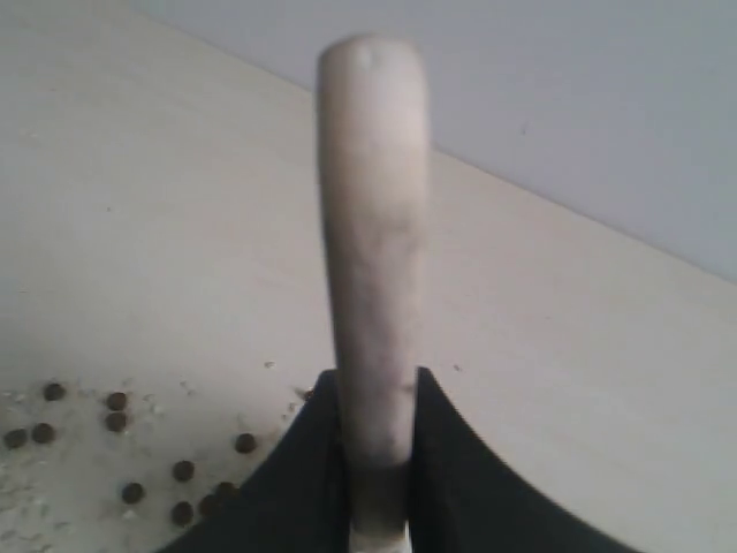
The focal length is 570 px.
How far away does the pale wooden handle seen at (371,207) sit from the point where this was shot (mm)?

about 65 millimetres

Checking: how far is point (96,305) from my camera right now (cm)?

about 27.6 centimetres

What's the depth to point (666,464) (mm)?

about 275 millimetres

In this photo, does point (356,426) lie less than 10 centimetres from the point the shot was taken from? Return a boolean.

true

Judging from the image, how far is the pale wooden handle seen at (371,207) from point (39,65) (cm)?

about 44.4 centimetres

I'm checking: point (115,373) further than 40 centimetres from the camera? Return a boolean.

false

